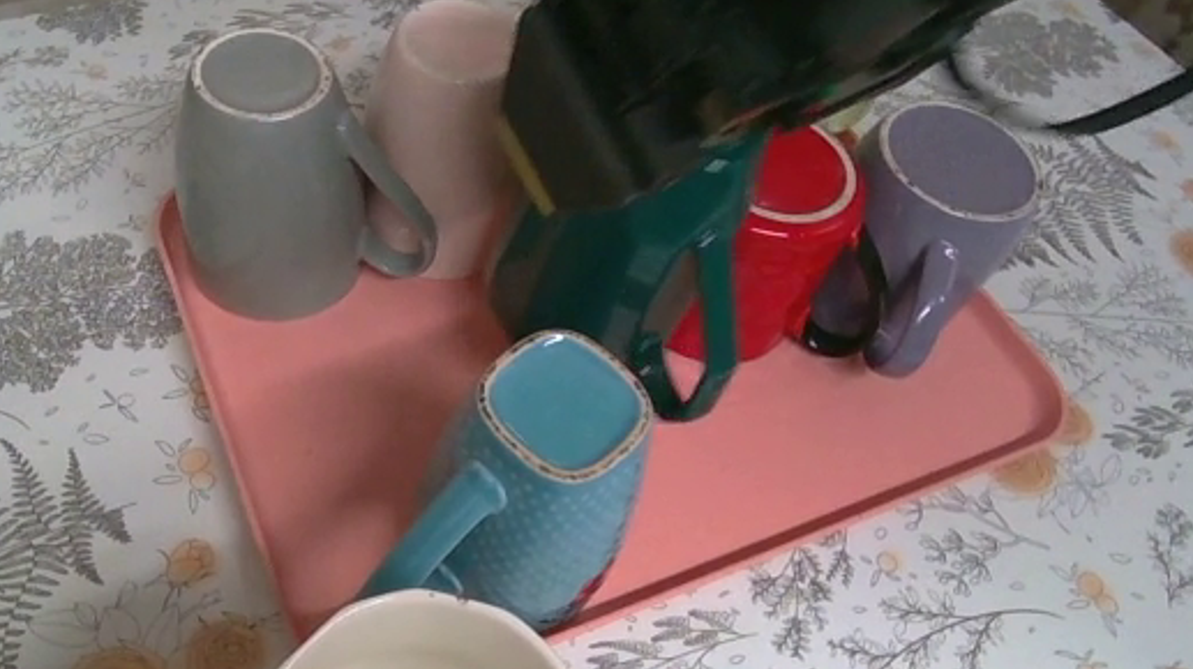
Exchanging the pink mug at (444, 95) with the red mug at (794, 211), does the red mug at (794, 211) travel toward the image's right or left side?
left
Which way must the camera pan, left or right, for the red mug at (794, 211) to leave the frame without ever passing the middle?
left
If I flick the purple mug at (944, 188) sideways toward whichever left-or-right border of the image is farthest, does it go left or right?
left
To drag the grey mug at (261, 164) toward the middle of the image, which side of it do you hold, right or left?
right
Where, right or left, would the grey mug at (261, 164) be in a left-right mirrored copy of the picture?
right
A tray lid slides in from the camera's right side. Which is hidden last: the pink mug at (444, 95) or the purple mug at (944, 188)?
the pink mug
